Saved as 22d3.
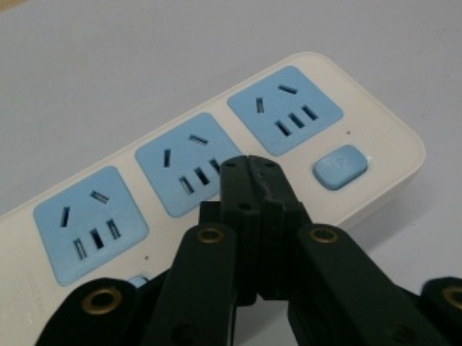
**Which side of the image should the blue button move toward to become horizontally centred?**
Left.

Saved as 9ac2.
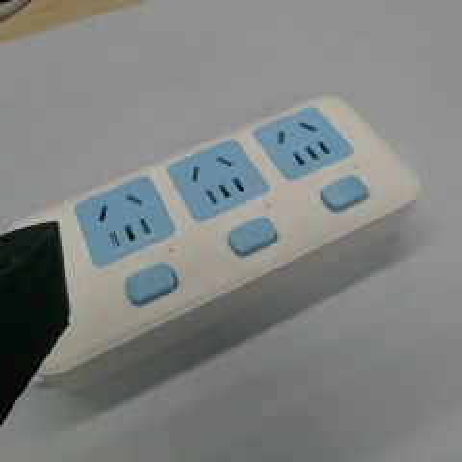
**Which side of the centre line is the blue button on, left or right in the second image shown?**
Left.

